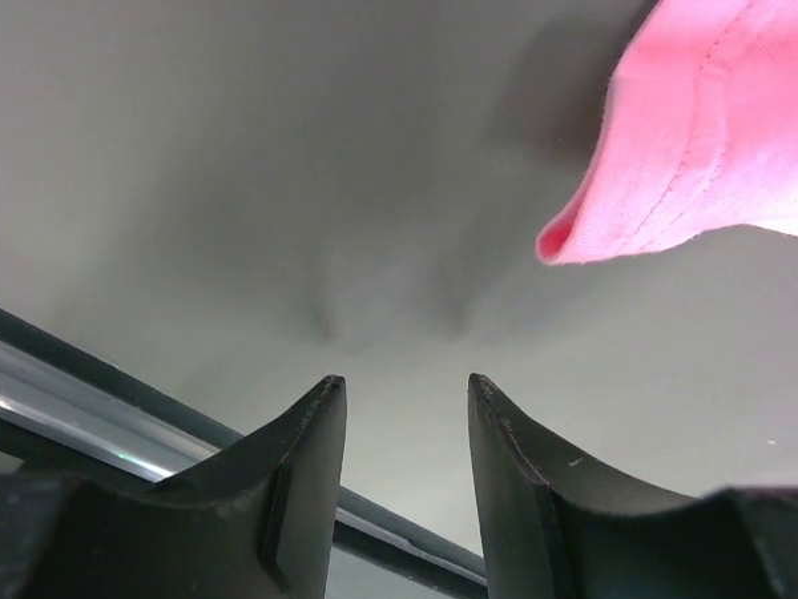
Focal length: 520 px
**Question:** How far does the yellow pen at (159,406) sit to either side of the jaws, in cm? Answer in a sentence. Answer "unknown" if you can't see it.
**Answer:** unknown

**Question:** Find a pink t-shirt and give the pixel. Answer "unknown" if you can't see it.
**Answer:** (694,127)

